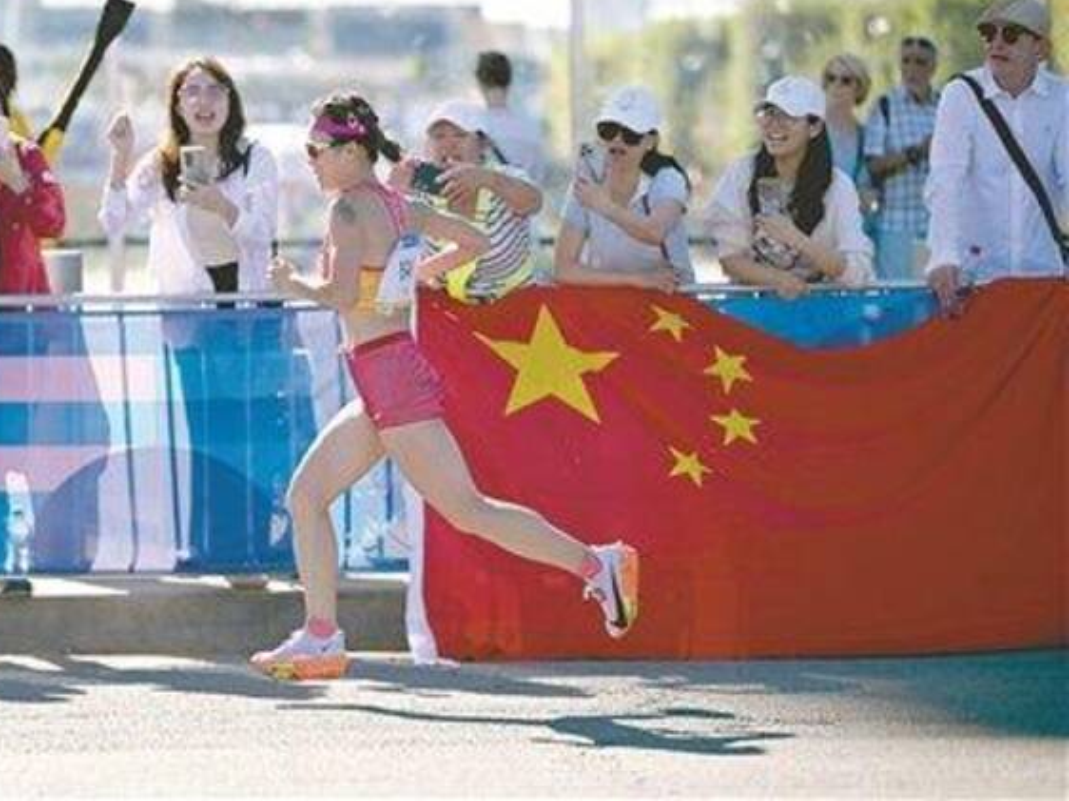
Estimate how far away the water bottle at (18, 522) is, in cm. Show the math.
Endpoints: (19, 472), (19, 574)
Physical size ≈ 35.1 cm
Apparent size = 574 − 472 = 102 px
Focal length ≈ 4140 px
Distance = focal length × physical size / apparent size = 4140 × 35.1 / 102 = 1424.6 cm
